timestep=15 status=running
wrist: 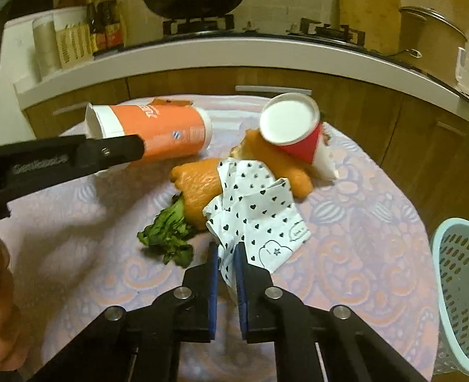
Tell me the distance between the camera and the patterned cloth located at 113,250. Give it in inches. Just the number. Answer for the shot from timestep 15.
6.1
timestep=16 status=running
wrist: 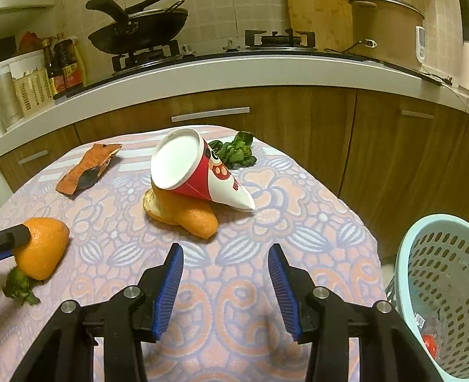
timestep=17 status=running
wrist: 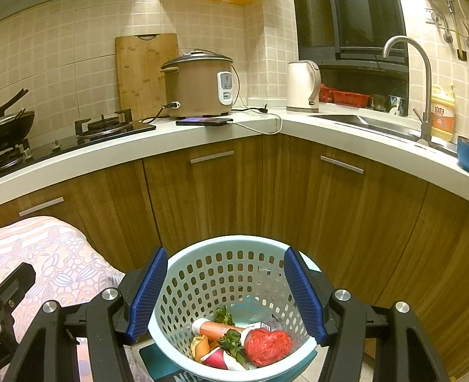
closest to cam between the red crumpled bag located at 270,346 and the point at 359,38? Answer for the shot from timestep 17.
red crumpled bag located at 270,346
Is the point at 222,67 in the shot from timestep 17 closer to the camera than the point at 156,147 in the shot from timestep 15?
no
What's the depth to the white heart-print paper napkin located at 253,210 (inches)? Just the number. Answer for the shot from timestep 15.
5.8
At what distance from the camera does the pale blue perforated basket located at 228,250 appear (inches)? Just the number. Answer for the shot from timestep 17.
16.0
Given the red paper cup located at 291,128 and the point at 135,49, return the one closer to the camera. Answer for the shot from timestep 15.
red paper cup located at 291,128
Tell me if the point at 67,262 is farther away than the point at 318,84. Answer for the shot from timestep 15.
no
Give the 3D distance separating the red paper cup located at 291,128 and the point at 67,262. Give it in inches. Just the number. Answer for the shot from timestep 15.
8.7
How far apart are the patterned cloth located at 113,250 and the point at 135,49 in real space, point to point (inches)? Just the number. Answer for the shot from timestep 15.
15.4
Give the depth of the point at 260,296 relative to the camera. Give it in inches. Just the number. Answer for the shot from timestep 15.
3.1
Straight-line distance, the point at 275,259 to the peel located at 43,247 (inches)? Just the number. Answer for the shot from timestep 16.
8.1
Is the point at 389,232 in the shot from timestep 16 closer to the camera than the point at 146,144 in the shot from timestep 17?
no
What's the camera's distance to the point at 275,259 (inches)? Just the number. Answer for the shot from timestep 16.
4.2
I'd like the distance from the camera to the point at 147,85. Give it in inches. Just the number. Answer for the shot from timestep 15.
15.4
